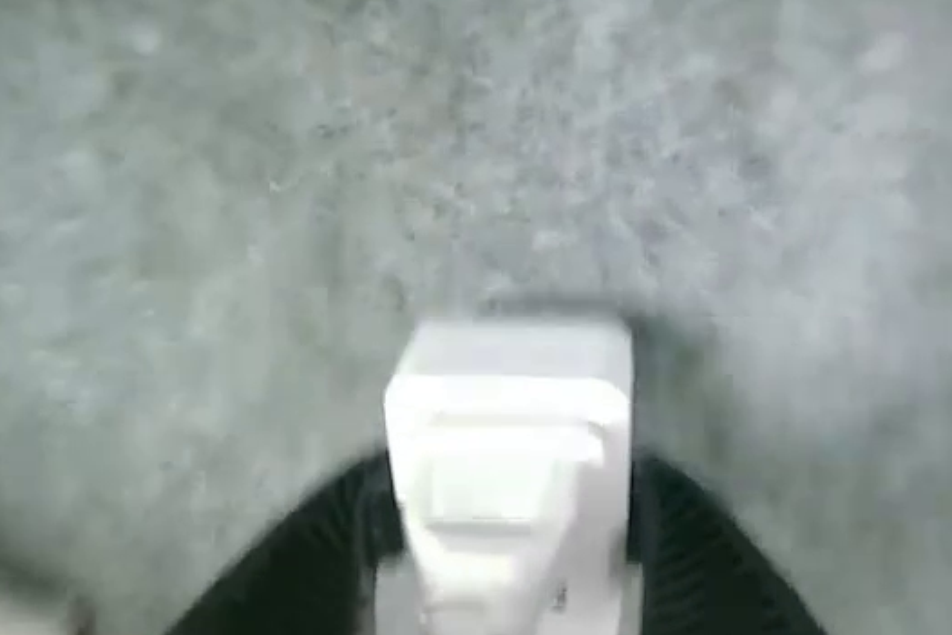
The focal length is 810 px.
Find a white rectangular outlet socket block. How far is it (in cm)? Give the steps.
Pixel: (540, 429)
Edge pixels: (397, 496), (628, 496)
Span in the image = 628 - 397 = 231 px
Physical span ≈ 3.1 cm
Distance = focal length * physical span / span in the image = 810 * 3.1 / 231 = 10.9 cm
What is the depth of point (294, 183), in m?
0.113
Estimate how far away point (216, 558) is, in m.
0.163
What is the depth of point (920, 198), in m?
0.101
